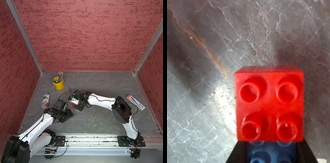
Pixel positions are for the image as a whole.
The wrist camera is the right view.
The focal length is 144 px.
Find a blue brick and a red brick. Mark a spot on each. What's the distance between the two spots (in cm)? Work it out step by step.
Blue brick: pixel (271, 162), depth ≈ 8.1 cm
Red brick: pixel (268, 104), depth ≈ 6.7 cm
Difference across the image ≈ 3.4 cm
Depth difference = 8.1 − 6.7 = 1.4 cm
Straight-line distance = √(difference across the image² + depth difference²) = √(3.4² + 1.4²) = 3.7 cm
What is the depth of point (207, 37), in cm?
12.2
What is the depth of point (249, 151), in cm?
8.2
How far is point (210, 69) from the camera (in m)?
0.12
